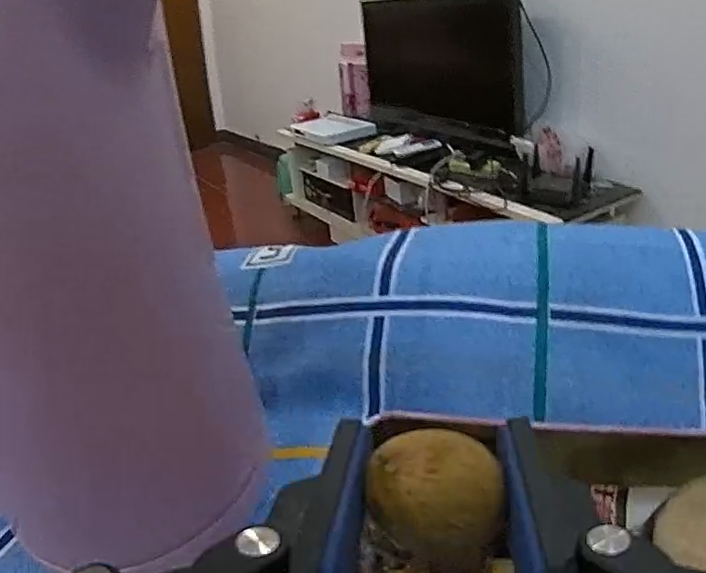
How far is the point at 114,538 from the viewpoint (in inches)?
6.85

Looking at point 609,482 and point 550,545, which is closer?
point 550,545

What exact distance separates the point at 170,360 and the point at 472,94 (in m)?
1.666

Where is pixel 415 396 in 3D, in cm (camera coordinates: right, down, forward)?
(2.7, 4.9, 24.4)

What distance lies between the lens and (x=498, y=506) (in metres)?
0.096

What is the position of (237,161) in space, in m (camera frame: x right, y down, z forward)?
(-0.808, -0.856, 3.723)

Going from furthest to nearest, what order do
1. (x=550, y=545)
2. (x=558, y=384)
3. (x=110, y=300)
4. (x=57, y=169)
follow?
(x=558, y=384) → (x=110, y=300) → (x=57, y=169) → (x=550, y=545)

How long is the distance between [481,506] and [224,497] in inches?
5.37

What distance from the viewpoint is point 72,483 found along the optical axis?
16.2cm

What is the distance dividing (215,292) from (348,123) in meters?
2.059

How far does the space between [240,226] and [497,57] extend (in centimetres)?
157.6

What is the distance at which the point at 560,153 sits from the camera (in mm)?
1460

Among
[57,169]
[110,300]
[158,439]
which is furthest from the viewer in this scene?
[158,439]

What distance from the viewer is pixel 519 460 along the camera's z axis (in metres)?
0.097

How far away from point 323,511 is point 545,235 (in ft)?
0.730

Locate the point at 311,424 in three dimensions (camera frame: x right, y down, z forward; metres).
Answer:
(-0.021, 0.065, 0.258)

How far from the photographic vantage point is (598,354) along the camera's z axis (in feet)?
0.743

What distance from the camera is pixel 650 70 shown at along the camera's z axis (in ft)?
4.052

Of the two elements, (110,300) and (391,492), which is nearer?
(391,492)

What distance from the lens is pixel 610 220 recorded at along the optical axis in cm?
139.7

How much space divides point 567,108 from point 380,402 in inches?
60.34

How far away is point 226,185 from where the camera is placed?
3.291 m
